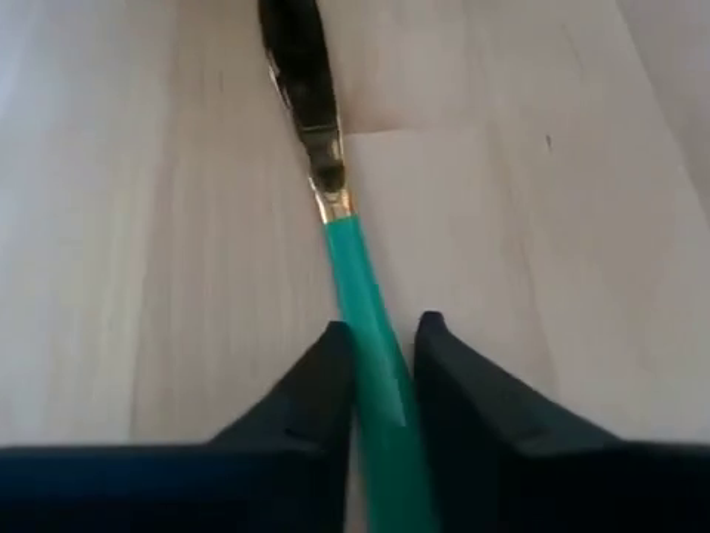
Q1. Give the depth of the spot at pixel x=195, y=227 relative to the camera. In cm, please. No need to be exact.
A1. I'd estimate 11 cm.

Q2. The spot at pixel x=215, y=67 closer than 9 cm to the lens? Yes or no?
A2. no

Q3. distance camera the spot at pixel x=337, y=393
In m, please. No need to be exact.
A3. About 0.07 m.

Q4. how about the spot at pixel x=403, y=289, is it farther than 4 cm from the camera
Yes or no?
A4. yes

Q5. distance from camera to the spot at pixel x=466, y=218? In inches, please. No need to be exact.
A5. Looks like 4 in.

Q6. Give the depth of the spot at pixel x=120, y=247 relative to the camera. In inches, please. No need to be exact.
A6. It's about 4 in away.

